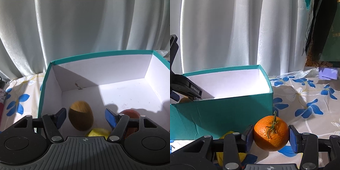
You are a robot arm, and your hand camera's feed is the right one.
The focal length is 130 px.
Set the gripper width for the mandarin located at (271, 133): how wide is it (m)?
0.04 metres
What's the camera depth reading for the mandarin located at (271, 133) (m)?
0.12 metres
